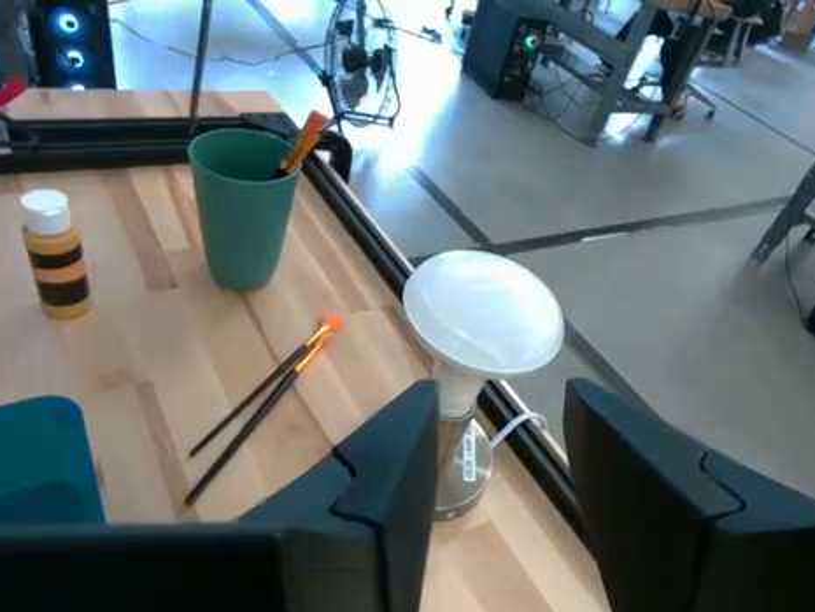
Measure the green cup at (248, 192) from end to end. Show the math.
Real size ≈ 13.8 cm
Opposite edges: (238, 128), (264, 285)
Size in pixels = √((264 − 238)² + (285 − 128)²) = 159 px
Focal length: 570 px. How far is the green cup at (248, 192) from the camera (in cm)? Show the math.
Depth = focal length × real size ÷ size in pixels = 570 × 13.8 ÷ 159 = 49.5 cm
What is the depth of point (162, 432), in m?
0.39
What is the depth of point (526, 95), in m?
3.63
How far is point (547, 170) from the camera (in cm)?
298.2
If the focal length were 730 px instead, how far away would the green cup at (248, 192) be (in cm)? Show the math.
Depth = focal length × real size ÷ size in pixels = 730 × 13.8 ÷ 159 = 63.4 cm
